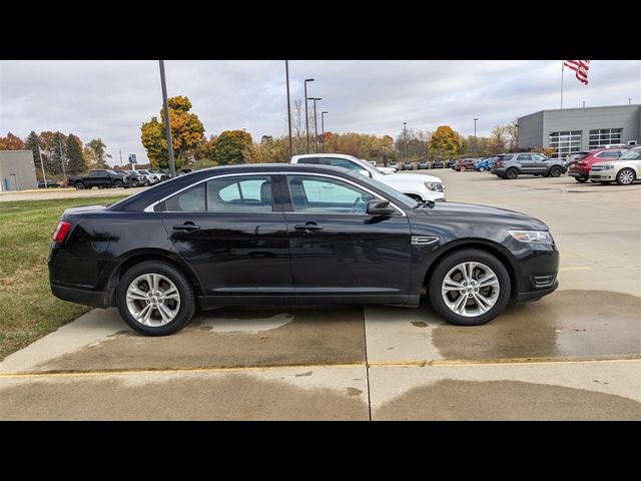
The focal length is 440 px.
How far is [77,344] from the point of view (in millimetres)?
4352

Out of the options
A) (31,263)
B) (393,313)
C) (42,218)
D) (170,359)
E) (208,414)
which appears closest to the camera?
(208,414)

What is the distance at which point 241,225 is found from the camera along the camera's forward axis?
4355 mm

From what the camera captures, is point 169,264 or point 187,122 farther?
point 187,122

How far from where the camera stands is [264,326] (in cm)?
463

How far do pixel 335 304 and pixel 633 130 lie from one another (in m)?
70.2

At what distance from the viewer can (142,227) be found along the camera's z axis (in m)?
4.38

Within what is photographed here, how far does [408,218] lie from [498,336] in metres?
1.38

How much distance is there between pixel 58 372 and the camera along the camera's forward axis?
12.3 ft

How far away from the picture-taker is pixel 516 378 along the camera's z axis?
333 centimetres

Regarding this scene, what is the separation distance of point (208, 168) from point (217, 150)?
72289 mm

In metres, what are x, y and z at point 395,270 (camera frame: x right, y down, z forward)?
(0.73, 0.29, 4.33)

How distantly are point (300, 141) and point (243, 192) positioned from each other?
34087 millimetres

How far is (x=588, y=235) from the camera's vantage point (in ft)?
29.4

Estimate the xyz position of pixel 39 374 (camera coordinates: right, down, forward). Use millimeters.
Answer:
(-2350, 1119, 3709)

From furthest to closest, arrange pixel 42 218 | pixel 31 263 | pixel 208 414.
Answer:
pixel 42 218
pixel 31 263
pixel 208 414

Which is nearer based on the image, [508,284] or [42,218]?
[508,284]

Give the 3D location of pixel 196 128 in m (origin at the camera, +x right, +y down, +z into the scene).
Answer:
(-18.90, -17.07, 67.75)

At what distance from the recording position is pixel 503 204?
15.6m

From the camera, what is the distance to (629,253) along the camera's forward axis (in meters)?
7.29

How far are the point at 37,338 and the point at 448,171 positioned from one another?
56.1 metres

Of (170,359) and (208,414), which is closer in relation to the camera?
(208,414)

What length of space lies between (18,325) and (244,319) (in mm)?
2459
